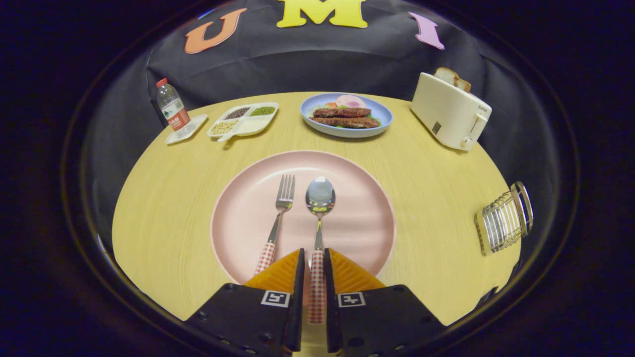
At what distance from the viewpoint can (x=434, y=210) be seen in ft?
0.643

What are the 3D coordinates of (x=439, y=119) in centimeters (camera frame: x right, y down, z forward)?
(27.4, -16.8, 26.8)

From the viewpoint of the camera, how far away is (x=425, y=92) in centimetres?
28.6

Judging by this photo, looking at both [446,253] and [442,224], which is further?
[442,224]

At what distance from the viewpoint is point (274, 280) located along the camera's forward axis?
81mm

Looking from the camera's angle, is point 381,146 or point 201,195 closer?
point 201,195

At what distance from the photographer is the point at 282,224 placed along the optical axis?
175 millimetres

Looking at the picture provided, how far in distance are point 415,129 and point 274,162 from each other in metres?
0.372

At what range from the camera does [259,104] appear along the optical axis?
36.9 centimetres

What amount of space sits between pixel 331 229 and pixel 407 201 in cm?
12.2

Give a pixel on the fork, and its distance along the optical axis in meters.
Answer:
[280,208], 0.187 meters

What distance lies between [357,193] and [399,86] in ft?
2.199

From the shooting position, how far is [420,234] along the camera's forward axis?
172mm

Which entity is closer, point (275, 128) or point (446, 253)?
point (446, 253)

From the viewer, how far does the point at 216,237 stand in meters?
0.136

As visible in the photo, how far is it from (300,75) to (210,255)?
68.9 cm

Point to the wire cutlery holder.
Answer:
(503, 218)

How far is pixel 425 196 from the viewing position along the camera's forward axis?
8.43 inches

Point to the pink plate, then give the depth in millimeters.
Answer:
(367, 223), 177 millimeters

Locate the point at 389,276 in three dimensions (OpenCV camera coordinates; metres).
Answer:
(0.076, 0.123, 0.137)
